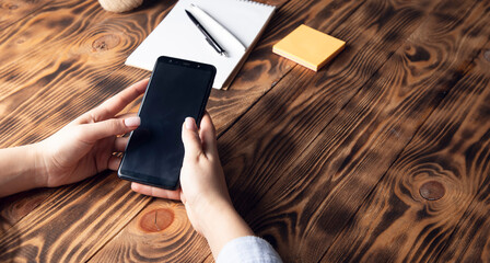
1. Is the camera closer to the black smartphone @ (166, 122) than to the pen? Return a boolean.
true
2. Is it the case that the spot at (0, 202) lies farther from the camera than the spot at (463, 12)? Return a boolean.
false
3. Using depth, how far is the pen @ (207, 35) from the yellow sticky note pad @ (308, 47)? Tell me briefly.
About 15.3 cm, straight-line.
